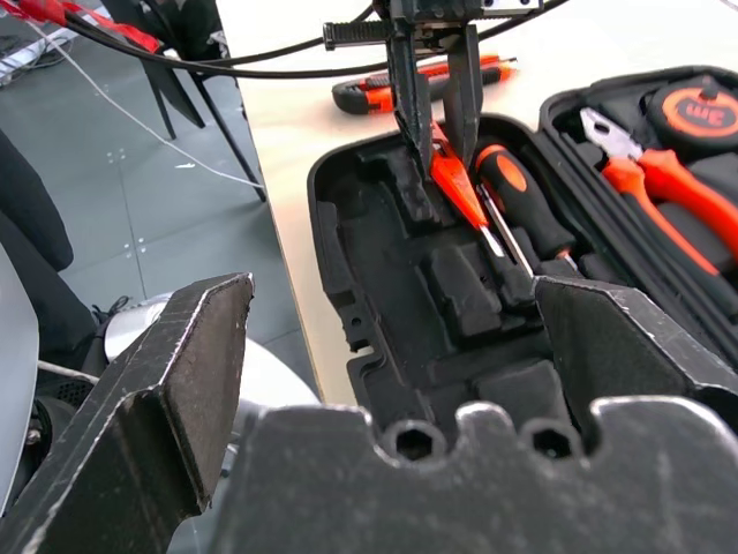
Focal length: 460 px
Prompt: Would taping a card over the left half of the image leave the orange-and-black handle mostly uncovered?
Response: yes

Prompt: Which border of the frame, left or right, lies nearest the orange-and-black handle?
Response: right

